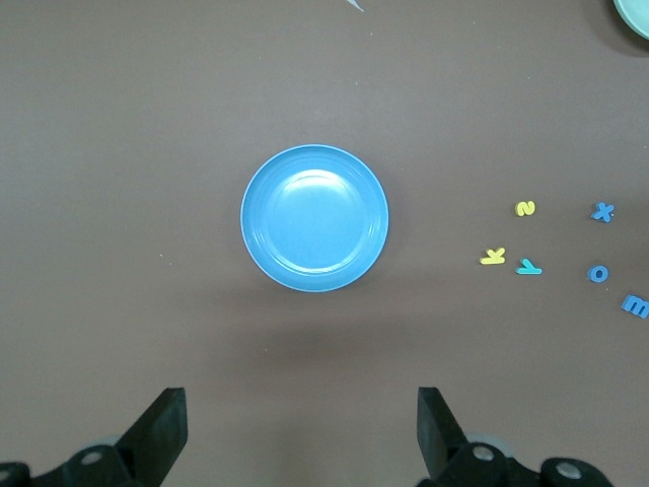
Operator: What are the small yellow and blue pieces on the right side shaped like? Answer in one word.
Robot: Letters
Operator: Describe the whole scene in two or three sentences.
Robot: A round blue plate sits on a plain grey-brown surface, with several small yellow and blue letter-shaped pieces scattered to its right. Part of a pale turquoise round object shows in the top right corner. Two dark gripper fingers reach in from the bottom edge.
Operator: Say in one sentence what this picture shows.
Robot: The picture shows a view from above of a blue plate and some small colourful letters on a grey-brown surface, with a robot gripper's dark fingers at the bottom.
Operator: Depth reading at the blue plate at (314, 218) in cm?
Robot: I'd estimate 54.1 centimeters.
